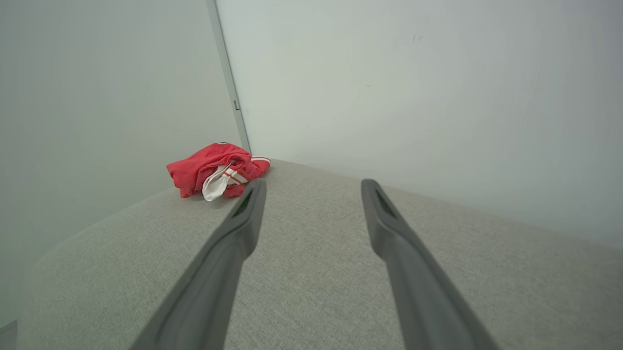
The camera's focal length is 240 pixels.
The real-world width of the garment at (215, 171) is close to 5.8 inches.
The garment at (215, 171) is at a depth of 16.3 inches.
